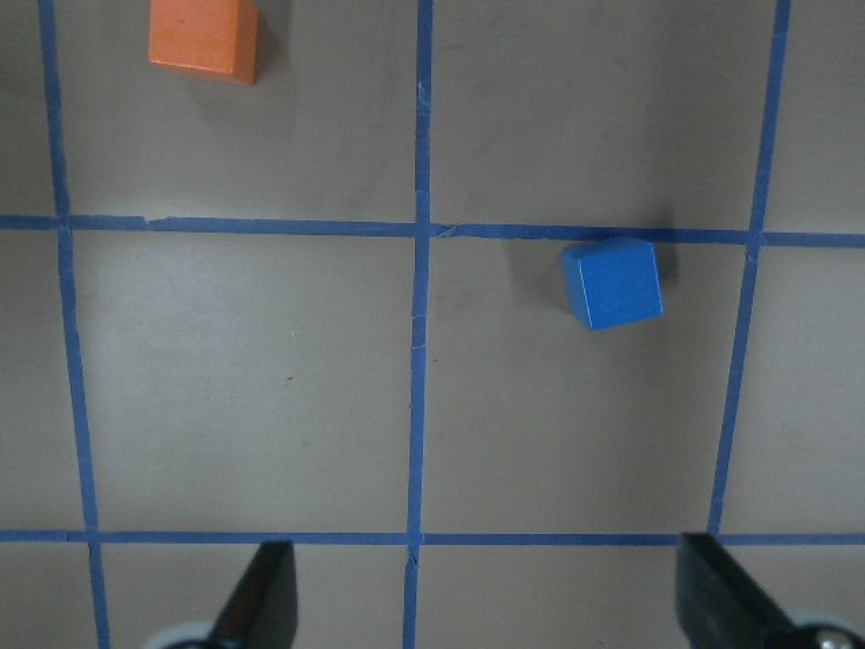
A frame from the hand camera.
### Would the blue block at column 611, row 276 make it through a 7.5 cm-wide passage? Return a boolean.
true

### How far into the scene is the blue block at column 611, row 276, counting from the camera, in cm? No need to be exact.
40 cm

